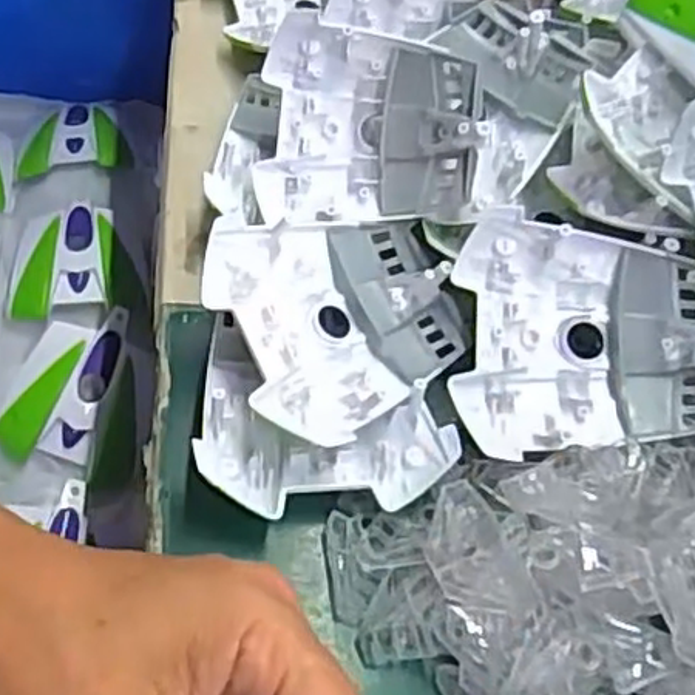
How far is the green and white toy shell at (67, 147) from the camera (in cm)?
73.2
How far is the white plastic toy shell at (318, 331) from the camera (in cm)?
39.1
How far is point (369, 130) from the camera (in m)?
0.424
